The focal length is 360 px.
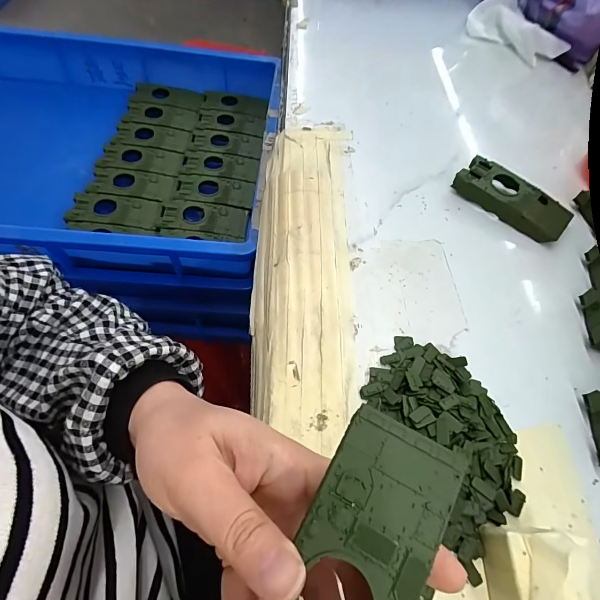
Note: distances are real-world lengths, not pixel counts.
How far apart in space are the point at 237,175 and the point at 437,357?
0.350 meters

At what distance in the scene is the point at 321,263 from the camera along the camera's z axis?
29.4cm

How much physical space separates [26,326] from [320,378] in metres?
0.206

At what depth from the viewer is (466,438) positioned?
0.714 feet

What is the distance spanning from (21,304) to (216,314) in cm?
22.6

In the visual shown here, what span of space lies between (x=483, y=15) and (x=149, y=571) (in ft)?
2.619

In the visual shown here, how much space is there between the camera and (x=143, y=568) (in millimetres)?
279

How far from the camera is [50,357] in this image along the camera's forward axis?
24.1 cm

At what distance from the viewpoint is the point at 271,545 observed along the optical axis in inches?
5.08

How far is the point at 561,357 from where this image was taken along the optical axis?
0.268 m

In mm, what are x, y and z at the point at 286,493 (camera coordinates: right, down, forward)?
(-6, 82, 152)

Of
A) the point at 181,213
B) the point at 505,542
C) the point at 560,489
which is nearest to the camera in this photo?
the point at 505,542

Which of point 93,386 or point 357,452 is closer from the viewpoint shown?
point 357,452

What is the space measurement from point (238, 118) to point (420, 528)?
1.800 feet

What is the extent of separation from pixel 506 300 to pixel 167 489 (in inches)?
10.94

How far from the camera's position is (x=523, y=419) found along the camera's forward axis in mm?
243

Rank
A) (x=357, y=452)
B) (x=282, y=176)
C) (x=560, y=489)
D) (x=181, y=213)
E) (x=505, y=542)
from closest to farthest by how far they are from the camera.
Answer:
(x=357, y=452) → (x=505, y=542) → (x=560, y=489) → (x=282, y=176) → (x=181, y=213)

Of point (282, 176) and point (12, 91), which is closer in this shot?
point (282, 176)

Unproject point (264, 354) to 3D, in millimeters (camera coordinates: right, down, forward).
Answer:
(-26, 39, 259)

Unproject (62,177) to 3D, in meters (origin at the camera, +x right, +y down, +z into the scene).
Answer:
(-0.312, -0.161, 0.470)

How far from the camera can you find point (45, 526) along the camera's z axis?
0.164m

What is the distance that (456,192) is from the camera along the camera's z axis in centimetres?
35.3
